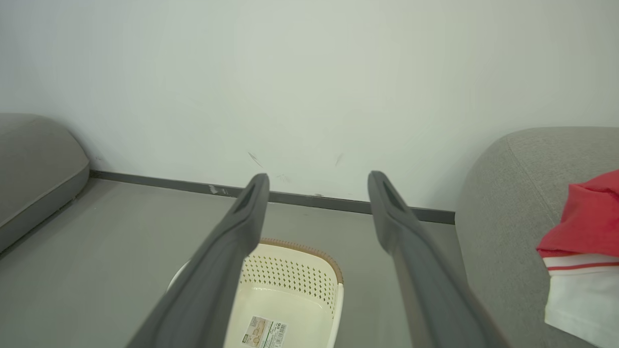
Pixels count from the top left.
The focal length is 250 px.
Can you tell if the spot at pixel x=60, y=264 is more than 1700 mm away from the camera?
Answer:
No.
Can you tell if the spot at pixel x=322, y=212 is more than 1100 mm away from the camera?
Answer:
No.
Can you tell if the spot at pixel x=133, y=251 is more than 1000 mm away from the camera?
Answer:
No.
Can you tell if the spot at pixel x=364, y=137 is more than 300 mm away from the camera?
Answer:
Yes.
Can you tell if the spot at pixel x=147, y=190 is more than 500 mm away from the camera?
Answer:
Yes.
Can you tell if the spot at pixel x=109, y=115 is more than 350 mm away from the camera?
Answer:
Yes.
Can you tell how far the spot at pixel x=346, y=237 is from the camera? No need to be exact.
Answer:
Judging by eye, the spot at pixel x=346, y=237 is 666 mm from the camera.
